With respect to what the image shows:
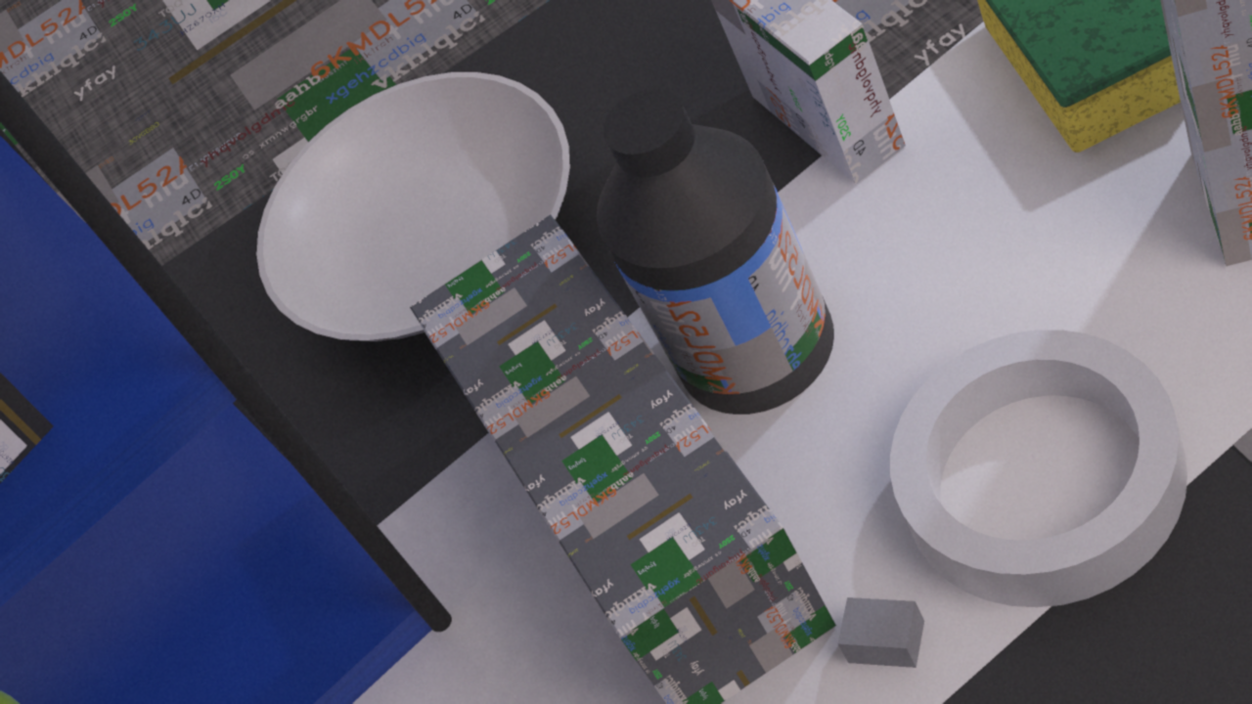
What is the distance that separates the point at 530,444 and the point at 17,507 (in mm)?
184

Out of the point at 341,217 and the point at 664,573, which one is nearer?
the point at 664,573

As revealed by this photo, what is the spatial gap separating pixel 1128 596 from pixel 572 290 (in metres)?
0.233

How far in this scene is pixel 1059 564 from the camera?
0.728m

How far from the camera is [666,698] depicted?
2.460ft

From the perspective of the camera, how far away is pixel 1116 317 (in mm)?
808

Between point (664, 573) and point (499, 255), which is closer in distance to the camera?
point (664, 573)

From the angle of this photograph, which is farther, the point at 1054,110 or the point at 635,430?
the point at 1054,110

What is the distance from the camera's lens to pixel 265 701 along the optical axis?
817 mm

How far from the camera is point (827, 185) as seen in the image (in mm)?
894

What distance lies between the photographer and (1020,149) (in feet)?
2.856

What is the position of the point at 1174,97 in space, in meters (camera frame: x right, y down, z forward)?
(0.219, -0.102, 0.851)

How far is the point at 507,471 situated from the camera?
863 mm

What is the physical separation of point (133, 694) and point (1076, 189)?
424 mm

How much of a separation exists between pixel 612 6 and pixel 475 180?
4.46 inches

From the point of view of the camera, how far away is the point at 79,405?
706 mm

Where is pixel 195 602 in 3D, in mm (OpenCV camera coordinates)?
(-173, 101, 857)
